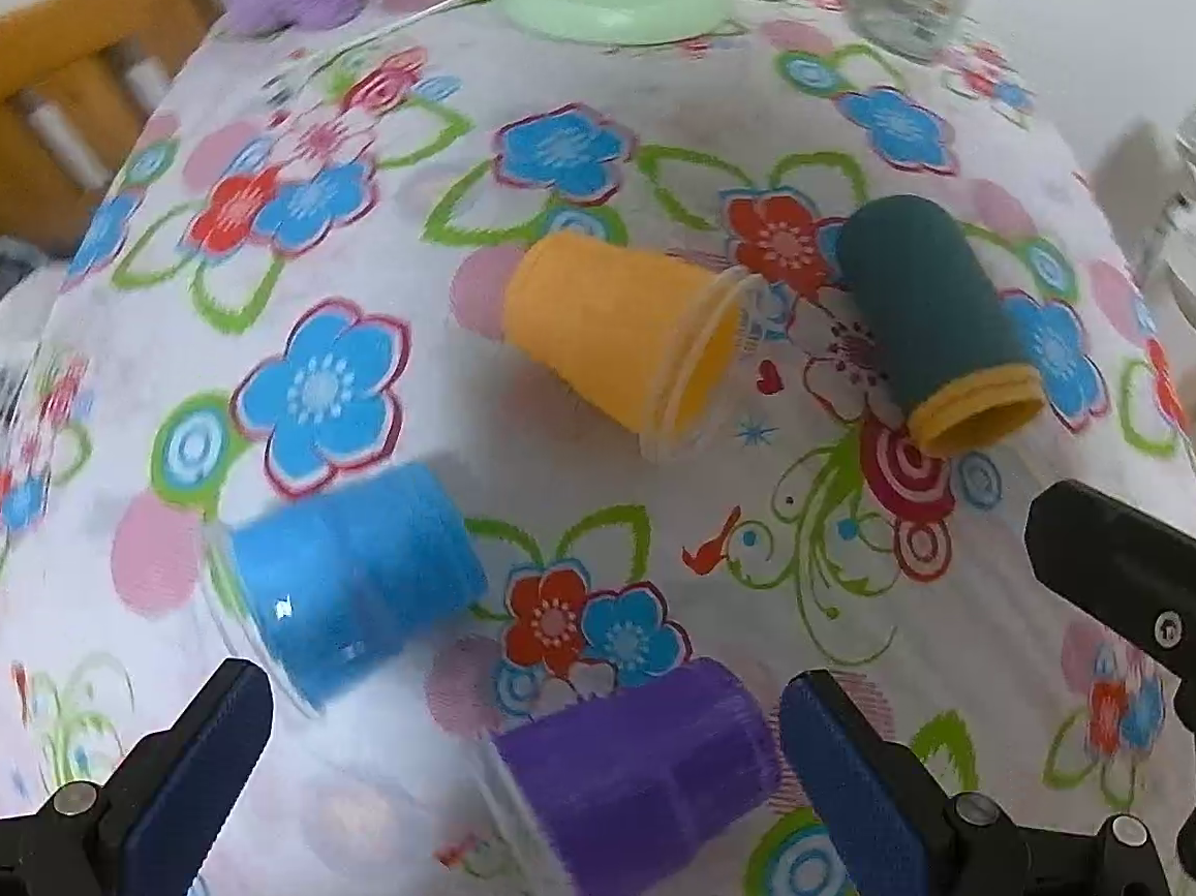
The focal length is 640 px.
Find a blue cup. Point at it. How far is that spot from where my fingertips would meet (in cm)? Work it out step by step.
Where the fingertips would meet: pixel (519, 651), depth ~ 13.1 cm
Blue cup: pixel (350, 569), depth ~ 18.3 cm
Ahead = object depth - fingertip depth = 18.3 - 13.1 = 5.2 cm
Right of the fingertips ~ -5.0 cm
Down from the fingertips ~ -1.0 cm
Straight-line distance = sqrt(ahead**2 + right**2 + down**2) = sqrt(5.2**2 + (-5.0)**2 + (-1.0)**2) = 7.3 cm
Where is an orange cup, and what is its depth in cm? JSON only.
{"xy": [644, 332], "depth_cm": 19.1}
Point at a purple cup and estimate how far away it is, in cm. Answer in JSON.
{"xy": [609, 794], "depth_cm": 15.0}
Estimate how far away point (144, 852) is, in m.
0.062
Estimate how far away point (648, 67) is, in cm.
33.0
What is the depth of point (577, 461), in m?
0.249
